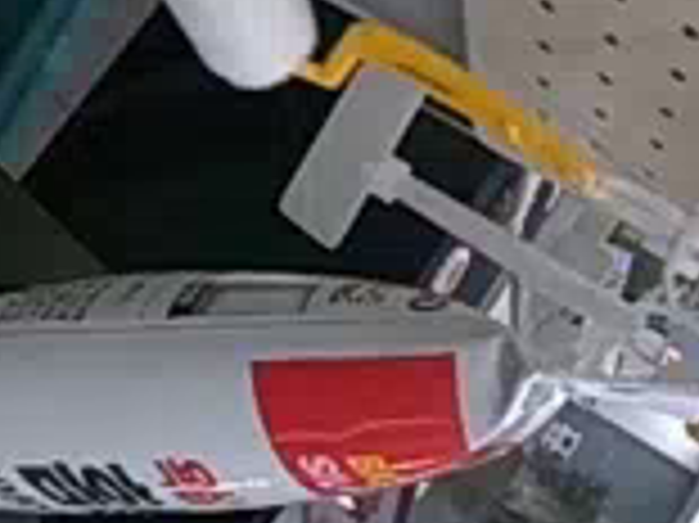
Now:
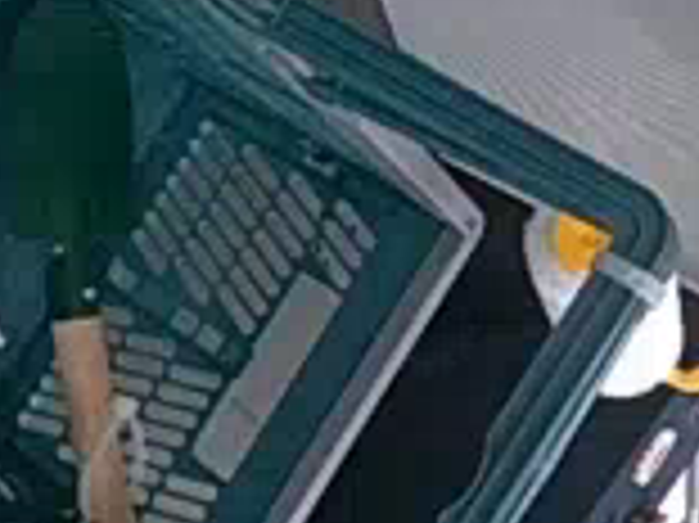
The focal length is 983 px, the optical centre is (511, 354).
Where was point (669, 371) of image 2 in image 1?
[300, 63]
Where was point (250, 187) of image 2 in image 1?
out of view
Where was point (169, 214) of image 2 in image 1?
out of view
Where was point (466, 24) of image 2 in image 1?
out of view
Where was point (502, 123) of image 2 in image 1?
out of view
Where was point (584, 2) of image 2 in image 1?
out of view
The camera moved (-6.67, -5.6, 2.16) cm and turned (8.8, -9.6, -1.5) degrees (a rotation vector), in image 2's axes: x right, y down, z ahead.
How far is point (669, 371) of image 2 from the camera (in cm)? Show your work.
Same point in image 1: (300, 63)
Lens distortion: small
With the camera's turn undone = (300, 63) rotated by (-8.8, 9.6, 1.5) degrees = (477, 223)
Shift in x = 477 - 669 = -192 px
Pixels from centre = 477 - 511 = -34 px
Depth = (focal length · move right - pixels from centre · move ahead) / shift = (983 · (-6.67) - (-34) · 2.16) / (-192) = (-6556.61 - (-73.44)) / (-192) = -6483.17 / (-192) = 33.8 cm
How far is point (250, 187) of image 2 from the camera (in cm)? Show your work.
Same point in image 1: out of view, so can't triangulate
Depth ≈ 40.9 cm
